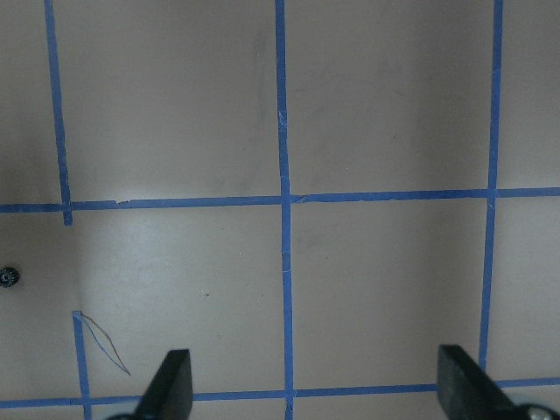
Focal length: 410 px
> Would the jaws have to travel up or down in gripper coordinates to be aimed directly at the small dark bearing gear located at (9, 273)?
In gripper coordinates, pointing straight at the small dark bearing gear located at (9, 273) requires the gripper to move down.
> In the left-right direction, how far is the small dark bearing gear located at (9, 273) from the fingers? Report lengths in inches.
Laterally, the small dark bearing gear located at (9, 273) lies away from the gripper tips by 12.7 in to the left.
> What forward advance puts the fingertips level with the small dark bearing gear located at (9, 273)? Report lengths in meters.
In the pointing direction, the distance still to close between the jaws and the small dark bearing gear located at (9, 273) is 0.297 m.
